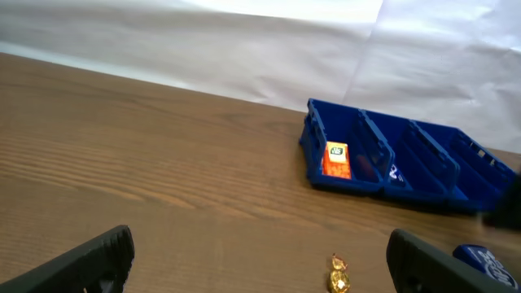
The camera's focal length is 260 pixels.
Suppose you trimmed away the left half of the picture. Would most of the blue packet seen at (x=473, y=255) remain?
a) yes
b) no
a) yes

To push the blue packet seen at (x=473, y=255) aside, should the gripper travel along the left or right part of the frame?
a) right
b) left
a) right

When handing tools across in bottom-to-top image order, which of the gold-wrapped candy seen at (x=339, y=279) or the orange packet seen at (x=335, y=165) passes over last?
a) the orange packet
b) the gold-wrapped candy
a) the orange packet

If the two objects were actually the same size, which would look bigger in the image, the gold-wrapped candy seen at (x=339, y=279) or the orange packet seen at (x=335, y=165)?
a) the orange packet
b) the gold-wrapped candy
b) the gold-wrapped candy

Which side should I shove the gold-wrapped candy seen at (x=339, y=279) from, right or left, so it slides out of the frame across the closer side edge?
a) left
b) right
a) left

